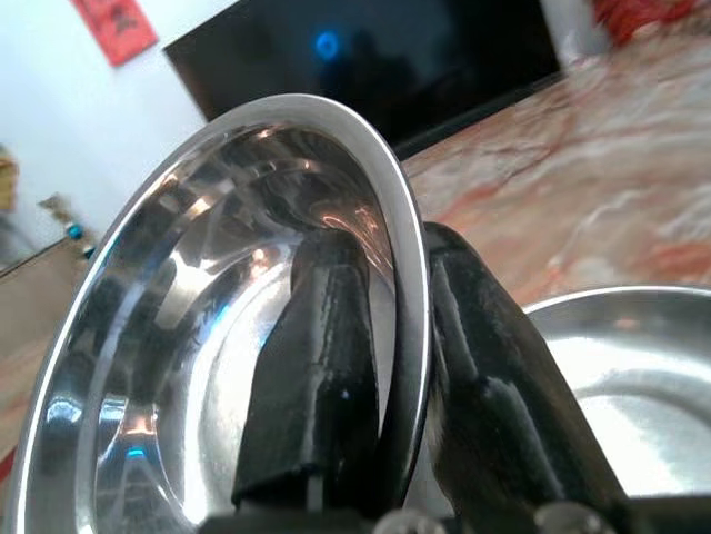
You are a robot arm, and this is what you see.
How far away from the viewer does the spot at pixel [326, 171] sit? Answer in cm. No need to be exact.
13cm, roughly.
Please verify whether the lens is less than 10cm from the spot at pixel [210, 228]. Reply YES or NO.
NO
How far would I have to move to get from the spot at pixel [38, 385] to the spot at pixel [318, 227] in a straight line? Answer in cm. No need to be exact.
Straight line: 11cm.
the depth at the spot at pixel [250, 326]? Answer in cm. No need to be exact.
Around 16cm.
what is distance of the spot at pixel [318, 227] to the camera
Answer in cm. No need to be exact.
The camera is 15cm from the spot at pixel [318, 227].
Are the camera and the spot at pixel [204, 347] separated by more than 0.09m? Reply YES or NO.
YES
